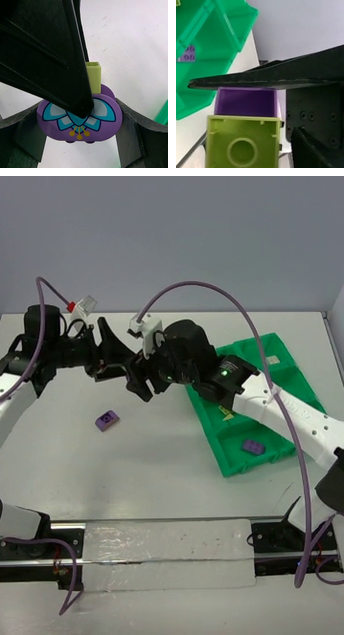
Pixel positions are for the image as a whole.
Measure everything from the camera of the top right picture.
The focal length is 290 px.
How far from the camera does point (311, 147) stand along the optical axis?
0.11 metres

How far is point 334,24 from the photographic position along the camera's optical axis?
2.502 feet

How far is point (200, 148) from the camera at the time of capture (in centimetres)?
58.8

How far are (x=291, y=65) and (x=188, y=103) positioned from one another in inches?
14.47

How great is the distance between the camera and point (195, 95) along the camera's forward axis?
504 mm

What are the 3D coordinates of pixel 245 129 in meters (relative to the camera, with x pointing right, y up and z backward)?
(-0.008, -0.023, -0.144)

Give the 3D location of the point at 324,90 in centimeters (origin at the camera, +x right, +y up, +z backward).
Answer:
(4.0, -0.4, -18.7)

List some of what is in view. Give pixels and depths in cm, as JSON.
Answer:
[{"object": "green tray", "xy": [178, 106], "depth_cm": 47.6}, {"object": "yellow-green brick", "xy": [243, 155], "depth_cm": 14.4}]

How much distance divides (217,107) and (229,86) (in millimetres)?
14

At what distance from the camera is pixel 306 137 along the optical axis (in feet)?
0.41

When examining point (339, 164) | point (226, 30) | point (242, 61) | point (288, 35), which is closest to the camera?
point (339, 164)

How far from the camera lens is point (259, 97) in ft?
0.50

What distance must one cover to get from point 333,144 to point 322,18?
63.2 centimetres

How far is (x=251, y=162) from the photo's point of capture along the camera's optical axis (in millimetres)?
139

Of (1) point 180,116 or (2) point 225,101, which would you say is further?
(1) point 180,116

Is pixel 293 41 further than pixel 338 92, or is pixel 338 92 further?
pixel 293 41

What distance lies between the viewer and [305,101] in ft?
0.65
